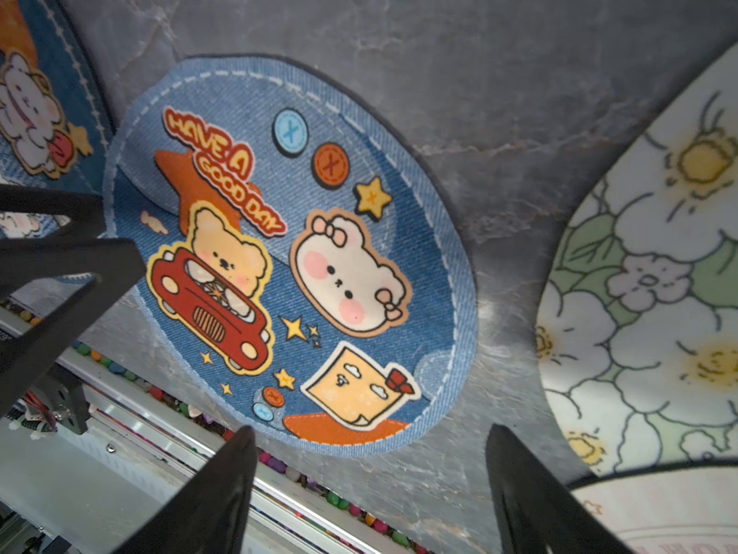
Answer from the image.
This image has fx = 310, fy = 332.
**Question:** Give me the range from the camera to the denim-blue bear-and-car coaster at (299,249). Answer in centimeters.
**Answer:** 12.4

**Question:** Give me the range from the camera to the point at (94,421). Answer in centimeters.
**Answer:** 27.4

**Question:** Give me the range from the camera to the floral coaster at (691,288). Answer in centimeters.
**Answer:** 8.7

